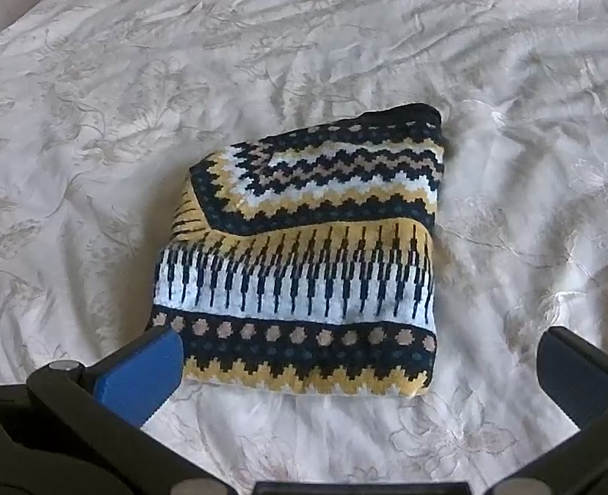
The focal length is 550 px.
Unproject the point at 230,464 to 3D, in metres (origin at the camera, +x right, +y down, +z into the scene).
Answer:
(-0.055, 0.154, 0.369)

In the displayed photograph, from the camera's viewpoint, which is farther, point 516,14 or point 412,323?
point 516,14

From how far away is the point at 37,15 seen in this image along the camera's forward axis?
0.968 meters

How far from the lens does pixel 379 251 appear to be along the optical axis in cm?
38.7

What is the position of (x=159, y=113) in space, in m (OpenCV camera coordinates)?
(-0.178, -0.160, 0.641)

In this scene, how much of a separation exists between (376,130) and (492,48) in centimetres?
23.6

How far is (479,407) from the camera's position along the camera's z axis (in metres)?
0.353

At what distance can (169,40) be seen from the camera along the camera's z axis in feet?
2.541

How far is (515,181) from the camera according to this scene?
1.508 feet

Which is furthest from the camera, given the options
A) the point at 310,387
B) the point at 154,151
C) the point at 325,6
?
the point at 325,6

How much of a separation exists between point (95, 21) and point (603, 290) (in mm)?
927

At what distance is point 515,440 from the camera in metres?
0.335

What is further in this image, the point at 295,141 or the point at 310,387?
the point at 295,141

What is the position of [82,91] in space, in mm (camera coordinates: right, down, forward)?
(-319, -214, 715)

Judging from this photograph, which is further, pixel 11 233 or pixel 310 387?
pixel 11 233

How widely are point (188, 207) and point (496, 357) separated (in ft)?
0.902

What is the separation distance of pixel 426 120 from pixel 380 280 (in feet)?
0.630

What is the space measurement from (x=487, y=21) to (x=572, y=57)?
13.6 centimetres

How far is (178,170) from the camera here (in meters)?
0.561

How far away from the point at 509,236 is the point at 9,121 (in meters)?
0.677

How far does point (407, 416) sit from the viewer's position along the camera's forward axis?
1.184ft

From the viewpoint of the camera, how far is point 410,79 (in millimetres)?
603

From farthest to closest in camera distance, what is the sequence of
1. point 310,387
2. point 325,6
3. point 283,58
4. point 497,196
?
point 325,6 → point 283,58 → point 497,196 → point 310,387
